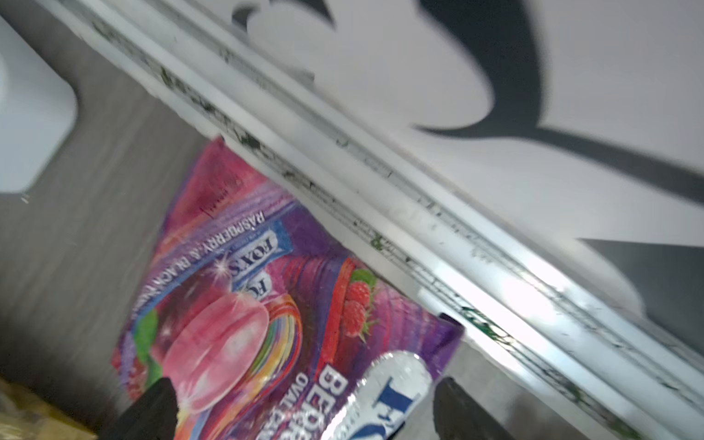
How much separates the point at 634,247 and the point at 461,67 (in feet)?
0.32

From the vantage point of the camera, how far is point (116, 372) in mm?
157

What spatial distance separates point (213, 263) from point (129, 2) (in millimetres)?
166

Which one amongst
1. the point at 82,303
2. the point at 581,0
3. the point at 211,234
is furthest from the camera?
the point at 82,303

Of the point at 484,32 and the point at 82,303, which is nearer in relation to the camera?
the point at 484,32

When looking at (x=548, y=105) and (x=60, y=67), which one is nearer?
(x=548, y=105)

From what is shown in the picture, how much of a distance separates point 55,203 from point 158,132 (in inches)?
2.91

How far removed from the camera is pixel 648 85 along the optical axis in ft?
0.27

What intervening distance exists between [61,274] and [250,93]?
5.82 inches

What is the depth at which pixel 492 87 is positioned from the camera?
108 millimetres

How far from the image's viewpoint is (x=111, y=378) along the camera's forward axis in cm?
15.7

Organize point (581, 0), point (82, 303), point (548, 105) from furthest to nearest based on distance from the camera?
point (82, 303) > point (548, 105) > point (581, 0)

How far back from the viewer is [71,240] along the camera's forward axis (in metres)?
0.16

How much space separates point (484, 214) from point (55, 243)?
24.3 centimetres

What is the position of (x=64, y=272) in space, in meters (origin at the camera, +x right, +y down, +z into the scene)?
(-0.167, 0.029, 0.157)

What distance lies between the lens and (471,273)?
170mm

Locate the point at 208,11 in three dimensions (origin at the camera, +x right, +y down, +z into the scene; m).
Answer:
(-0.087, -0.117, 0.173)

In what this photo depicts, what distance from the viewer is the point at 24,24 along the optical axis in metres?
0.16

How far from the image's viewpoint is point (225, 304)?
0.13 meters

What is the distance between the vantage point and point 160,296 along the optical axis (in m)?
0.13

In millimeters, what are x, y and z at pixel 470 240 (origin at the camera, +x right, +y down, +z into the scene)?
(60, 10, 173)

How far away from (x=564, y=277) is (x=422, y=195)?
0.257 ft

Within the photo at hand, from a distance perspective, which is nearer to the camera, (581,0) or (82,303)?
(581,0)
